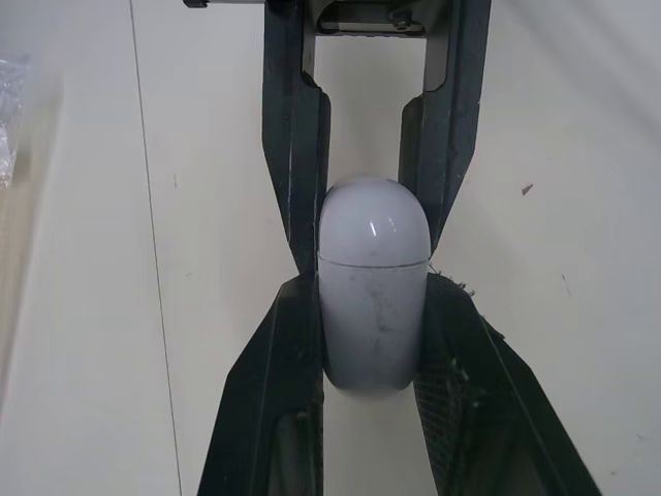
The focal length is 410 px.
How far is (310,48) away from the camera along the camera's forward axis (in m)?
0.10

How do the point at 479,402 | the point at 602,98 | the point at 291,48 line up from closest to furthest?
the point at 479,402
the point at 291,48
the point at 602,98

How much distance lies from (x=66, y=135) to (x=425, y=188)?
1.217 ft

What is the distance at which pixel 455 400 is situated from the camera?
0.06 m

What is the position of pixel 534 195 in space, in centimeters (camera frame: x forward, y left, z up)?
(19.9, -10.0, 2.7)

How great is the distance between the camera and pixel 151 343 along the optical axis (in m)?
0.25

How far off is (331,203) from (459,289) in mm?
29

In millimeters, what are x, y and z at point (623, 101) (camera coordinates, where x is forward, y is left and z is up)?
(199, -145, 74)

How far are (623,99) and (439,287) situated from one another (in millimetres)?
193

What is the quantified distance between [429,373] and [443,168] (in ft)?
0.15

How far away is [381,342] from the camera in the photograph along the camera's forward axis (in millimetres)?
72

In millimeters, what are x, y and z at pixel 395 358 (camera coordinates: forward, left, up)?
(73, -11, -19)

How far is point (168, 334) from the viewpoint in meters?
0.25

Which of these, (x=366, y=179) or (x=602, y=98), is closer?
(x=366, y=179)

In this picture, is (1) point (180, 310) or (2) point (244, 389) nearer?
(2) point (244, 389)

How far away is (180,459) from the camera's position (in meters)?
0.22

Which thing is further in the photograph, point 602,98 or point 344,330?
point 602,98

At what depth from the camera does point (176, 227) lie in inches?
10.75

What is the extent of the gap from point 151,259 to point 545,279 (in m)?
0.24

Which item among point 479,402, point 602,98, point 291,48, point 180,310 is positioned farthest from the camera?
point 180,310

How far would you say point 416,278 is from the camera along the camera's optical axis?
73mm

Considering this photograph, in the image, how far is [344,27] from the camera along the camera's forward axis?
0.10m

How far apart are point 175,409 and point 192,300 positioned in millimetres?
63
